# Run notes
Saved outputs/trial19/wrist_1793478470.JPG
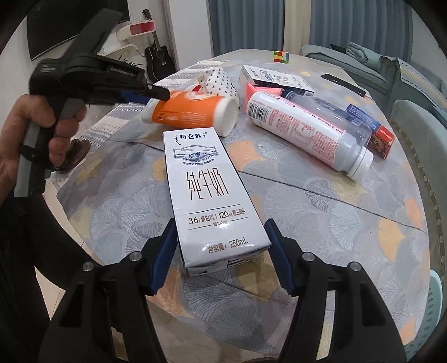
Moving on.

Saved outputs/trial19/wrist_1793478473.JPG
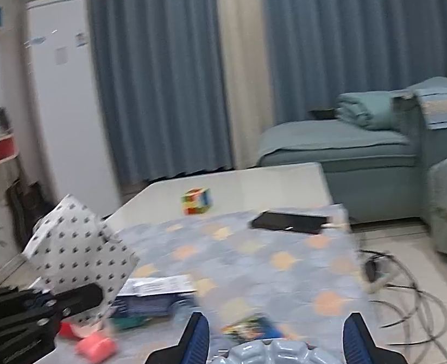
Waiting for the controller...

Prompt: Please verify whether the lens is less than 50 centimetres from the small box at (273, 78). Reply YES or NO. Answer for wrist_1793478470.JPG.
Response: YES.

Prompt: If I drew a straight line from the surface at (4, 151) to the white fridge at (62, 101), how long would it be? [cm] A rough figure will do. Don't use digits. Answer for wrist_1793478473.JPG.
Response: Fifty-one centimetres.

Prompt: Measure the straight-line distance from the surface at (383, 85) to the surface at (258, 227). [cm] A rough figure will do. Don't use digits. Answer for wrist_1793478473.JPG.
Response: Two hundred two centimetres.

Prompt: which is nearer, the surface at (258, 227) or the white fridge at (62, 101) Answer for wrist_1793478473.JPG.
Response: The surface at (258, 227).

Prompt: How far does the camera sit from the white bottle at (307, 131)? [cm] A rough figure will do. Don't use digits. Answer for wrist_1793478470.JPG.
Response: Seventeen centimetres.

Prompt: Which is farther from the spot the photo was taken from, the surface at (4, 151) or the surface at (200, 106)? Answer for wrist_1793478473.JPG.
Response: The surface at (200, 106).

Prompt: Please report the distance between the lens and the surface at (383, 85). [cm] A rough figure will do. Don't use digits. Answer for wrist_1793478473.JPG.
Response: Two hundred twenty centimetres.

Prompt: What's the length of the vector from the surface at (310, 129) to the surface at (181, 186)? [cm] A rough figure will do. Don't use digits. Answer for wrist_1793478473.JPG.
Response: Ninety centimetres.

